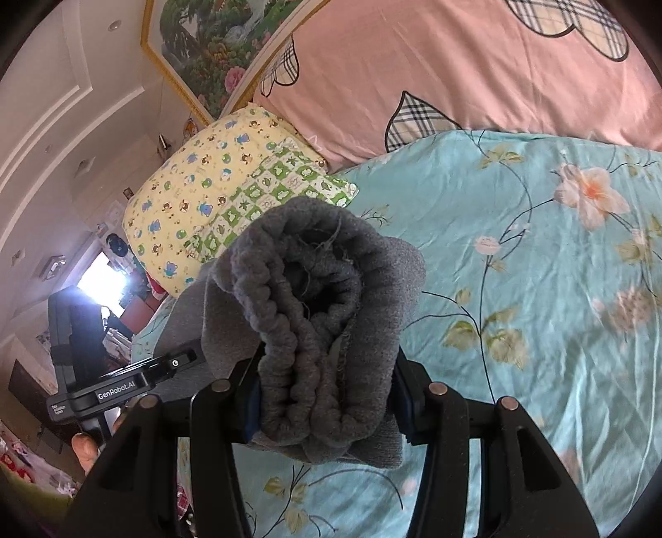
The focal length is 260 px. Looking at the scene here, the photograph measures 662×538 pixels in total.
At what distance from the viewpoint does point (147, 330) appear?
55.1 centimetres

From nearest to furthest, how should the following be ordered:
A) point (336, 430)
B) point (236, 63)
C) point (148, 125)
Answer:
point (336, 430) < point (236, 63) < point (148, 125)

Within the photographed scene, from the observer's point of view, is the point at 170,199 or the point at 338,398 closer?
the point at 338,398

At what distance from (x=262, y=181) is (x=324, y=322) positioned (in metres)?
0.50

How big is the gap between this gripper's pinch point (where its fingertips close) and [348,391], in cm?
4.7

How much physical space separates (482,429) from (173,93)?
205.6 cm

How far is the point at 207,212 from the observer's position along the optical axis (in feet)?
1.79

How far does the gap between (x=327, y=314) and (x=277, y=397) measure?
0.04m

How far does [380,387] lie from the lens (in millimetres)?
80

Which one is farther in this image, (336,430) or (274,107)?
(274,107)

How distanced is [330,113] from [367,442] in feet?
1.81

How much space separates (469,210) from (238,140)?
1.804 feet

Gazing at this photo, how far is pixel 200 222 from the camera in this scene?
0.54 m

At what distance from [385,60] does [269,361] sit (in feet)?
1.49

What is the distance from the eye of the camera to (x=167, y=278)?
51.6 cm

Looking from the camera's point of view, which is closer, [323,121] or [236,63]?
[323,121]

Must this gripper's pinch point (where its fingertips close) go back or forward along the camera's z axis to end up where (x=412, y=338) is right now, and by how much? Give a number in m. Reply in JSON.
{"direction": "forward", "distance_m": 0.105}

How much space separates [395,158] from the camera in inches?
17.12

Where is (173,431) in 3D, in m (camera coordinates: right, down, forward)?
(-0.052, 0.053, 0.061)

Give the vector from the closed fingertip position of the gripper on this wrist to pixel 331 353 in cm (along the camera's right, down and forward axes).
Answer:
(0.0, -0.6, -3.5)

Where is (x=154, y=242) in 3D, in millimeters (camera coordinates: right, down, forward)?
(-421, -71, 508)

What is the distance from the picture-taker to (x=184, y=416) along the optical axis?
0.07 meters

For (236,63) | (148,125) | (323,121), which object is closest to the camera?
(323,121)

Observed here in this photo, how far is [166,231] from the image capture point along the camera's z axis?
0.52 m

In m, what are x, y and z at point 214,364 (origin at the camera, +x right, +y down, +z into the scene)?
(-0.074, 0.060, 0.146)

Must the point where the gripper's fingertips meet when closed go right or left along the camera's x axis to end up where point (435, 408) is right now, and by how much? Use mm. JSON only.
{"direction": "right", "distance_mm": 33}

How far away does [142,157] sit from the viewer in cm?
216.2
